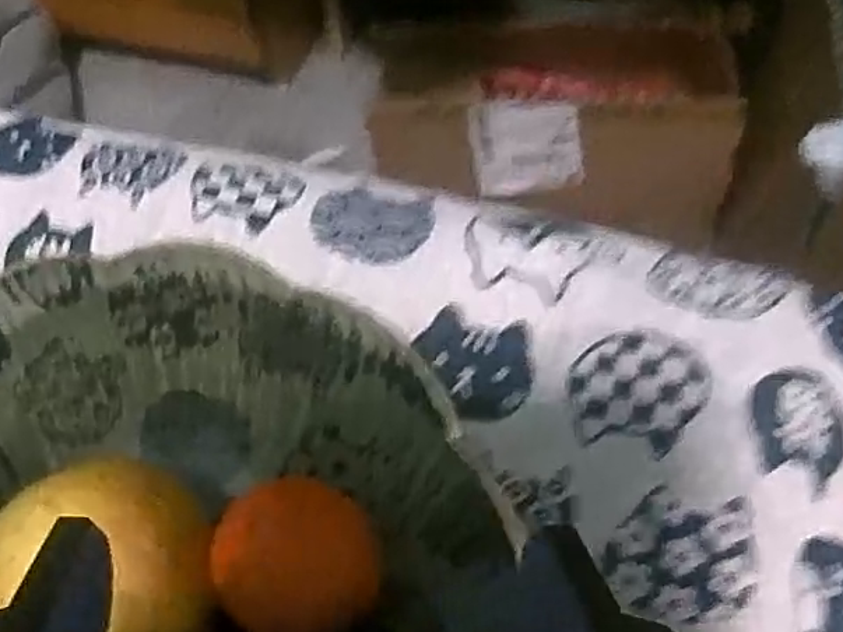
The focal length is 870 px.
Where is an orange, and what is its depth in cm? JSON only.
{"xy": [295, 559], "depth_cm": 20.7}
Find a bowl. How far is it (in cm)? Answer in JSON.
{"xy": [203, 364], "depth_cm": 28.3}
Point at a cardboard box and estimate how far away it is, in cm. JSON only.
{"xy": [638, 155], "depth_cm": 57.4}
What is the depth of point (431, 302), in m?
0.266
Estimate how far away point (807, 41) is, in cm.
41.5
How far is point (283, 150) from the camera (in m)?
0.804
